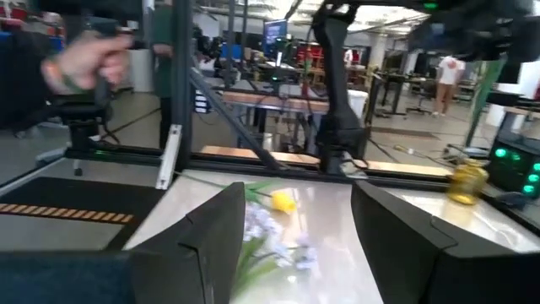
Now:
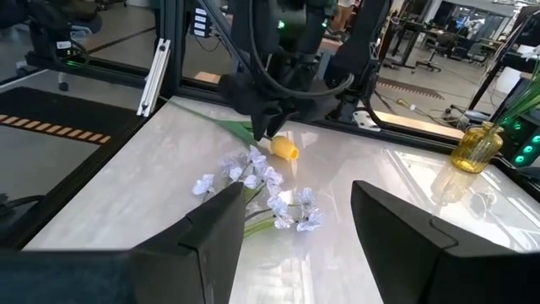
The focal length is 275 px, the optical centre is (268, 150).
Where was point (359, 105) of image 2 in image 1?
[347, 157]
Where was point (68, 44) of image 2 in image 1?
[98, 137]
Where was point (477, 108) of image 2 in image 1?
[474, 144]
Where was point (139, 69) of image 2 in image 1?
[156, 150]
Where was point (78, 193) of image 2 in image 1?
hidden
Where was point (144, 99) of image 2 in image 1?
[163, 174]
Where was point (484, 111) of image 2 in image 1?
[480, 145]
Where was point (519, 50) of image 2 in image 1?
[499, 88]
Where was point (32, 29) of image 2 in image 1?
[71, 130]
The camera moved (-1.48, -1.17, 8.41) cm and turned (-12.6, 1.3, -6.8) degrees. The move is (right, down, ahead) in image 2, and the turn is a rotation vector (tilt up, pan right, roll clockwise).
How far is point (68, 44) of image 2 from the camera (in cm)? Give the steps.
Match in image 1: (98, 137)
Lens distortion: small
Without the rotation = (98, 137) rotated by (12.6, -1.3, 6.8) degrees = (88, 52)
Disparity in x = 88 - 68 = 20 px
Pixels from centre = 88 - 268 = -180 px
Depth = (focal length · move right - pixels from centre · move ahead) / disparity = (275 · (-1.48) - (-180) · 8.41) / 20 = (-407 - (-1513.8)) / 20 = 1106.8 / 20 = 55.3 cm
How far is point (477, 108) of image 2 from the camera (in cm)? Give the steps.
Match in image 1: (474, 144)
Lens distortion: small
Without the rotation = (474, 144) rotated by (12.6, -1.3, 6.8) degrees = (471, 108)
Disparity in x = 471 - 477 = -6 px, too small to triangulate
Estimated depth ≈ 385.0 cm
